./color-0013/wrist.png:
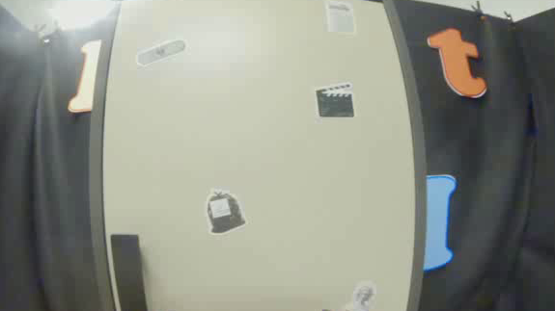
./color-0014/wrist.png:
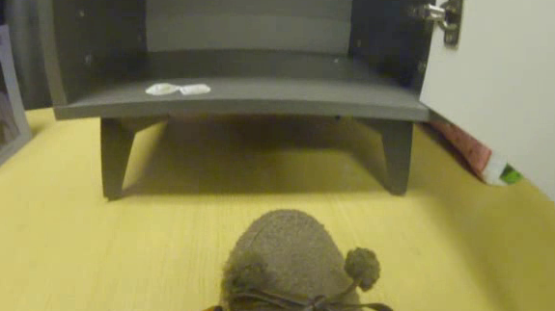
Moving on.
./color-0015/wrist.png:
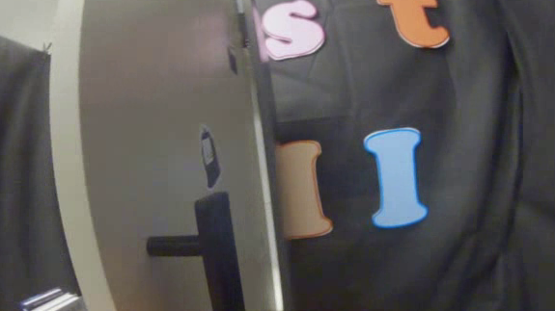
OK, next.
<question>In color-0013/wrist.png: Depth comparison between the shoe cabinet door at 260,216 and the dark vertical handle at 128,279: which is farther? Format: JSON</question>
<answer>{"answer": "shoe cabinet door"}</answer>
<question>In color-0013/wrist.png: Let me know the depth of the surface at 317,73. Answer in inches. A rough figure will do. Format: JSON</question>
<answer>{"answer_in": 14}</answer>
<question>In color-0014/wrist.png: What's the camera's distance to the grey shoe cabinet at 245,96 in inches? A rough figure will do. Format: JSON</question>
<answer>{"answer_in": 10}</answer>
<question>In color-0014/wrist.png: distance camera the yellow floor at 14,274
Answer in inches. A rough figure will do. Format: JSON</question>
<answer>{"answer_in": 8}</answer>
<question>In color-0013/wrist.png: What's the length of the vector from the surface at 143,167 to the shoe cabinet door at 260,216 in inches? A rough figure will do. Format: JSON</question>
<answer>{"answer_in": 5}</answer>
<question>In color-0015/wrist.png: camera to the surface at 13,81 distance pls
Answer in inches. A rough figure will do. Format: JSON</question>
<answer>{"answer_in": 34}</answer>
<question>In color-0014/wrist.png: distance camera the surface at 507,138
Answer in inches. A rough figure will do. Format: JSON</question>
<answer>{"answer_in": 8}</answer>
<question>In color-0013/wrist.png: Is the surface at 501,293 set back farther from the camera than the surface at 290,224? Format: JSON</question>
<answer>{"answer": true}</answer>
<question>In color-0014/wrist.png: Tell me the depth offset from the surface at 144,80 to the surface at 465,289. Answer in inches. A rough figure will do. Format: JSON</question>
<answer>{"answer_in": -3}</answer>
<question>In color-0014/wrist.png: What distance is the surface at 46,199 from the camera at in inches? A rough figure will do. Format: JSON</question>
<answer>{"answer_in": 12}</answer>
